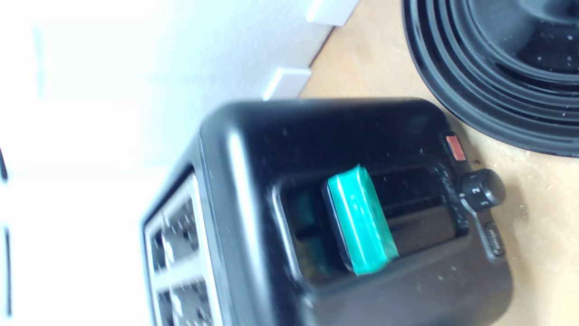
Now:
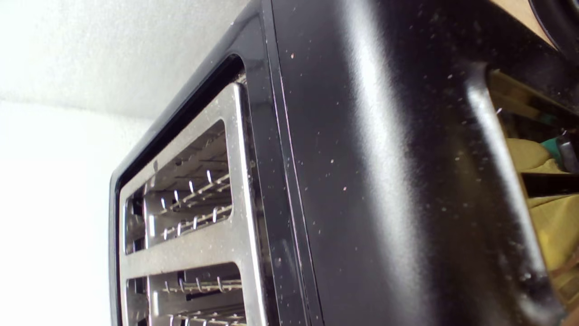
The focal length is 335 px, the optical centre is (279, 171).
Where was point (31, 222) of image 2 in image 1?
[92, 243]
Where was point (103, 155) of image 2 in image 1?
[136, 187]
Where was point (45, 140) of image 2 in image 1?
[93, 181]
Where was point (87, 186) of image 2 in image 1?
[127, 212]
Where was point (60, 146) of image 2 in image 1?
[105, 185]
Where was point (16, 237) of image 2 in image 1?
[82, 255]
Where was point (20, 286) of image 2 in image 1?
[90, 289]
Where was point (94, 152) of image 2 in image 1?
[129, 185]
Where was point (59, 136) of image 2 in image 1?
[102, 177]
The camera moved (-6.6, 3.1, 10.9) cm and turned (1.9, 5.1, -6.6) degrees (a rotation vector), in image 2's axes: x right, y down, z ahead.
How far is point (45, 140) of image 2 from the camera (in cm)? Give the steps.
In image 1: (93, 181)
Lens distortion: small
With the camera's turn undone = (93, 181) rotated by (-1.9, -5.1, 6.6) degrees = (51, 169)
Shift in y = 169 - 140 = 29 px
Pixels from centre = 169 - 171 = -2 px
Depth = (focal length * move down - pixels from centre * move ahead) / shift = (335 * 3.1 - (-2) * 10.9) / 29 = (1038.5 - (-21.8)) / 29 = 1060.3 / 29 = 36.6 cm
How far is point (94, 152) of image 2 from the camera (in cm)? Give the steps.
In image 1: (129, 185)
Lens distortion: small
With the camera's turn undone = (129, 185) rotated by (-1.9, -5.1, 6.6) degrees = (90, 177)
Shift in y = 177 - 152 = 25 px
Pixels from centre = 177 - 171 = 6 px
Depth = (focal length * move down - pixels from centre * move ahead) / shift = (335 * 3.1 - 6 * 10.9) / 25 = (1038.5 - 65.4) / 25 = 973.1 / 25 = 38.9 cm
